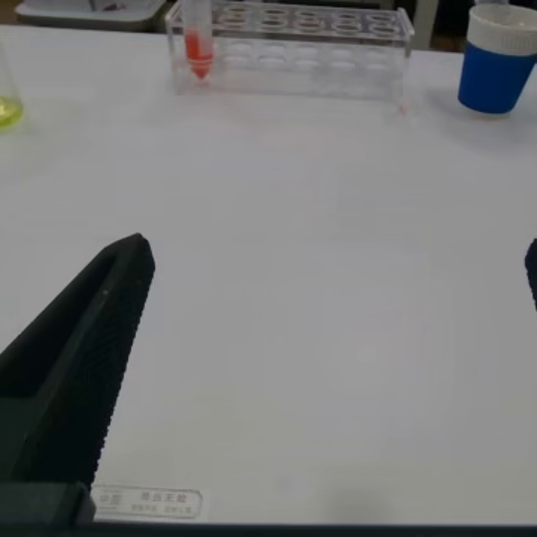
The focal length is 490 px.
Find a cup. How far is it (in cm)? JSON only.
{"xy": [507, 35], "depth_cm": 43.4}
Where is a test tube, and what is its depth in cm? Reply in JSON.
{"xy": [199, 51], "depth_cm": 48.3}
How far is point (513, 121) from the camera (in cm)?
50.1
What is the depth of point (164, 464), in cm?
22.5
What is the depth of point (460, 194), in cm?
39.9
